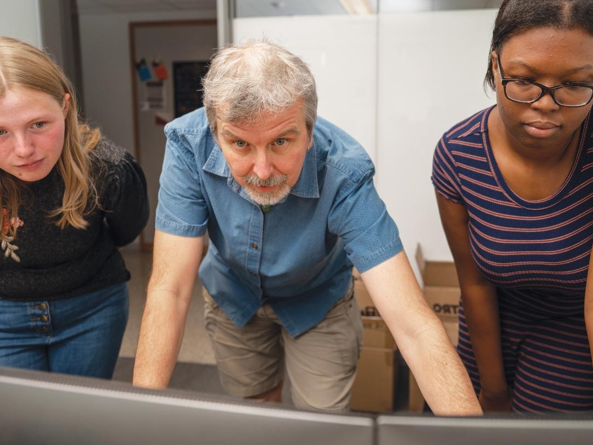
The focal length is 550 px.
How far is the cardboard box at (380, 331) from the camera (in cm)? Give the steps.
Endpoints: (362, 344), (396, 344)
Actual size ≈ 13.4 cm
Size in the image = 396 − 362 = 34 px
Depth = focal length × actual size ÷ size in the image = 550 × 13.4 ÷ 34 = 216.8 cm
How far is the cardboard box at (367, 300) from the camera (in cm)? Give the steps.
Endpoints: (355, 280), (372, 317)
Actual size ≈ 17.0 cm
Size in the image = √((372 − 355)² + (317 − 280)²) = 41 px
Depth = focal length × actual size ÷ size in the image = 550 × 17.0 ÷ 41 = 228.0 cm
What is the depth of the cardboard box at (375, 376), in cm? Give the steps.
Endpoints: (372, 347), (372, 412)
Actual size ≈ 26.0 cm
Size in the image = 412 − 347 = 65 px
Depth = focal length × actual size ÷ size in the image = 550 × 26.0 ÷ 65 = 220.0 cm
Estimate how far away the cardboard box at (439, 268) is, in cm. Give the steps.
Endpoints: (417, 243), (457, 287)
Actual size ≈ 26.4 cm
Size in the image = √((457 − 417)² + (287 − 243)²) = 59 px
Depth = focal length × actual size ÷ size in the image = 550 × 26.4 ÷ 59 = 246.1 cm
